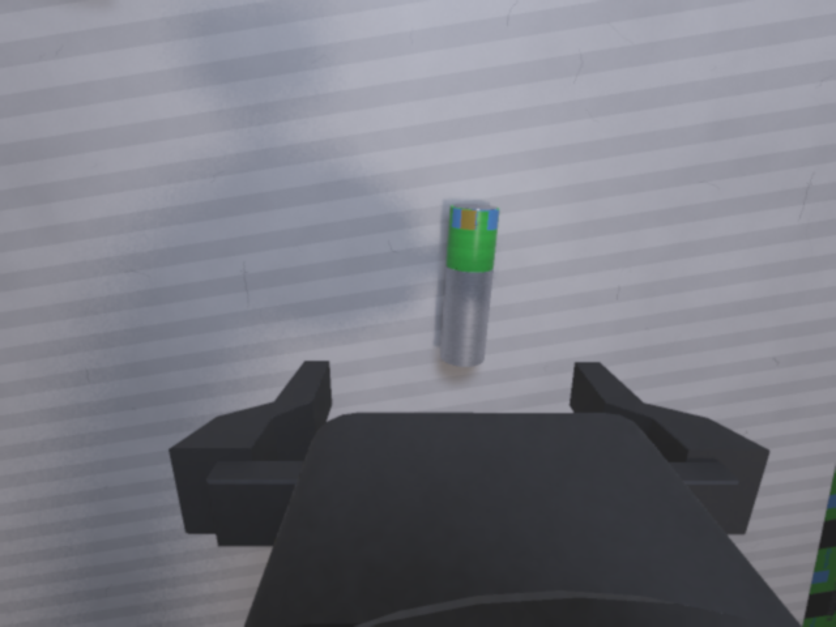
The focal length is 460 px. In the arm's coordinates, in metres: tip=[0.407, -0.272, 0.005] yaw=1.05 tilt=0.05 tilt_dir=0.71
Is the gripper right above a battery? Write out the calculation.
Battery: pixel (468, 282)
Going straight down, the gripper lands at: (428, 288)
Error right in the image ≈ 0.016 m
Error up in the image ≈ 0.009 m
Image right, in the arm's axes = (cos(yaw), sin(yaw)) = (cos(1.05), sin(1.05)) = (0.498, 0.867)
Image up, in the arm's axes = (-sin(yaw), cos(yaw)) = (-0.867, 0.498)
Move = error right * image right + error up * image up = 0.016 * (0.498, 0.867) + 0.009 * (-0.867, 0.498) = (0.000, 0.018) m
Target = tip + move = (0.407, -0.272) + (0.000, 0.018) = (0.407, -0.254) m
Length of the move = sqrt(0.000^2 + 0.018^2) = 0.018 m
Lined up (within 0.02 m)? 0.018 < 0.02, so yes
